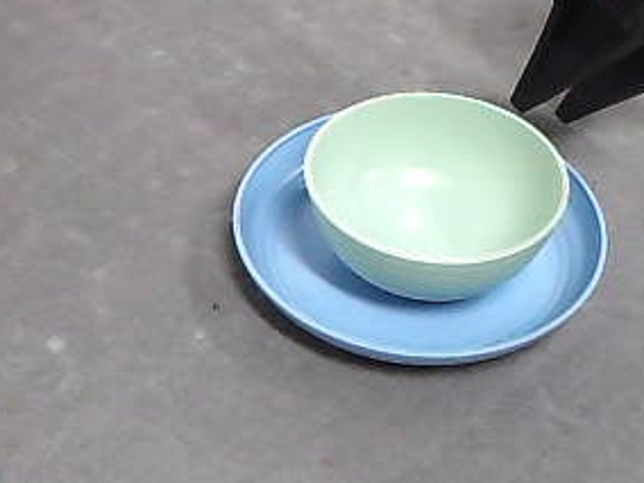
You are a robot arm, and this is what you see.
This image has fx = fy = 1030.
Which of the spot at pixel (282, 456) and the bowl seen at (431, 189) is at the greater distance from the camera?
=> bowl seen at (431, 189)
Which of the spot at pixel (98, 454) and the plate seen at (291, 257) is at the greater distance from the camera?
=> plate seen at (291, 257)
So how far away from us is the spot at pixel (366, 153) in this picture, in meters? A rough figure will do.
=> 0.56
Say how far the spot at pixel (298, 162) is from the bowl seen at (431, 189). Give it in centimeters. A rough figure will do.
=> 8
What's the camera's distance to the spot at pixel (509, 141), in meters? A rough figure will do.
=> 0.56
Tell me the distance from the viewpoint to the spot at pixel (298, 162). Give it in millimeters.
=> 592
